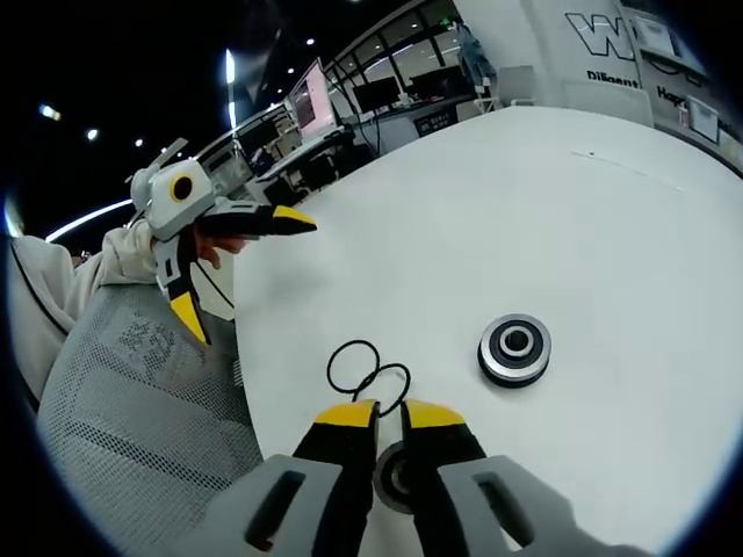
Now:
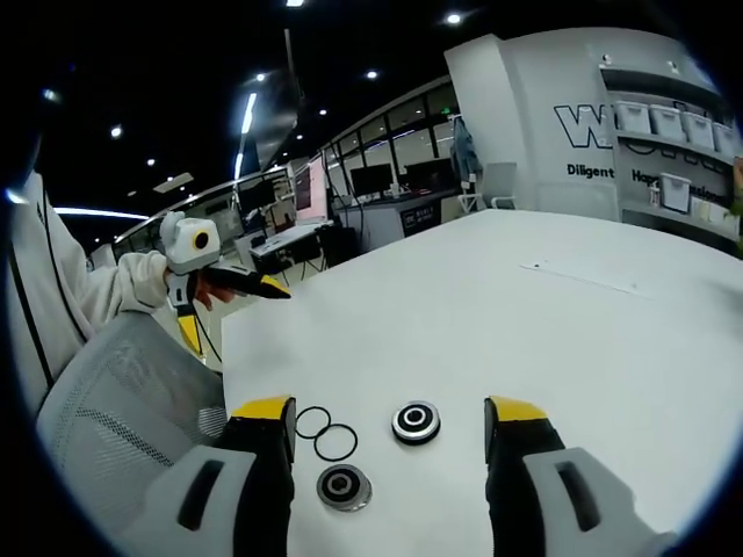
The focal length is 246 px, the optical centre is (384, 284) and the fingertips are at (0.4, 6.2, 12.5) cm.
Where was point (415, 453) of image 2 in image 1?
[519, 400]
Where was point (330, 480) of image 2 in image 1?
[394, 472]
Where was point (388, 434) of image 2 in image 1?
[473, 373]
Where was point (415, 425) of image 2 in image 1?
[519, 355]
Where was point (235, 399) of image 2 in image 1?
[252, 353]
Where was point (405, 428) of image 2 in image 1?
[504, 362]
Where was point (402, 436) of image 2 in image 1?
[498, 376]
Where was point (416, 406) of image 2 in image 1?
[515, 324]
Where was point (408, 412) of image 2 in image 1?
[504, 335]
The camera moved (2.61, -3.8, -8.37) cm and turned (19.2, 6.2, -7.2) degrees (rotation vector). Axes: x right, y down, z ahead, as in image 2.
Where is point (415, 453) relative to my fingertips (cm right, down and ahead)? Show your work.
In image 1: (519, 400)
Lens distortion: too large to triangulate
Estimated depth ≈ 17.3 cm
Right of the camera ≈ 2.7 cm
Down from the camera ≈ 14.5 cm
From the fingertips = (right, down, depth) − fingertips = (2.7, 14.5, 17.3) − (0.4, 6.2, 12.5) = (2.3, 8.3, 4.8) cm
Between the fingers? no
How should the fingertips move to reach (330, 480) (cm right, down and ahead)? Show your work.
In image 1: (394, 472)
Lens distortion: too large to triangulate
Estimated depth ≈ 14.2 cm
Right of the camera ≈ -4.2 cm
Down from the camera ≈ 15.2 cm
From the fingertips = (right, down, depth) − fingertips = (-4.2, 15.2, 14.2) − (0.4, 6.2, 12.5) = (-4.6, 9.0, 1.7) cm
Between the fingers? no
